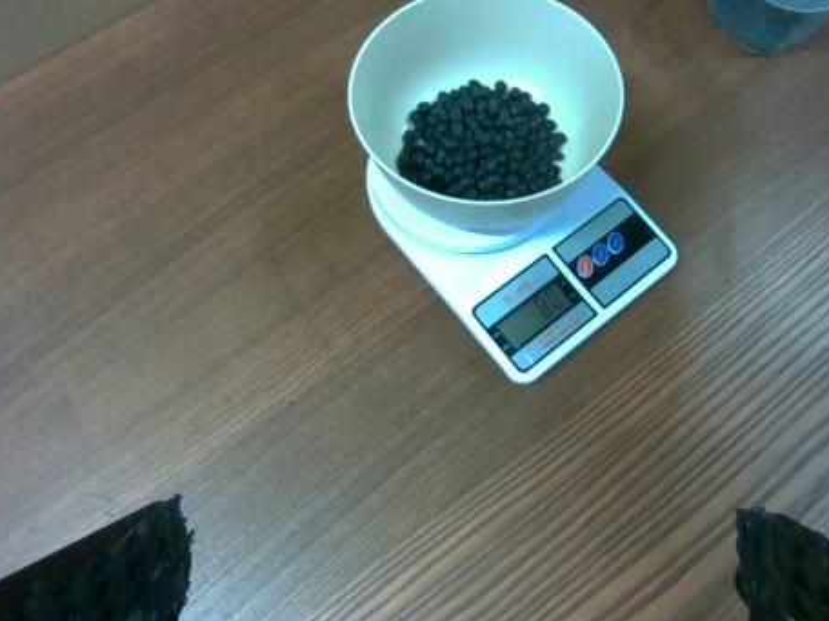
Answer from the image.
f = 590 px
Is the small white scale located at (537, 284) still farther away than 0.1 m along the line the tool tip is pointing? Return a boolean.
True
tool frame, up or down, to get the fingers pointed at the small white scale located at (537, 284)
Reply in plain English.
The gripper should go down.
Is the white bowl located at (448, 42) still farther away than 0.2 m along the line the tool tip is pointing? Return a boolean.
True
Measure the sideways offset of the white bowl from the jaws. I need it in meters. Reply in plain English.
It comes to 0.019 m to the left.
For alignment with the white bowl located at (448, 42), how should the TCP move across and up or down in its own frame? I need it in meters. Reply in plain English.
You'd move 0.019 m to the left and 0.071 m up.
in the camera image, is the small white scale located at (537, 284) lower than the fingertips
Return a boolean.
False.
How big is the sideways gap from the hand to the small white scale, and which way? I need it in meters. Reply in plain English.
Best guess: 0.042 m to the right.
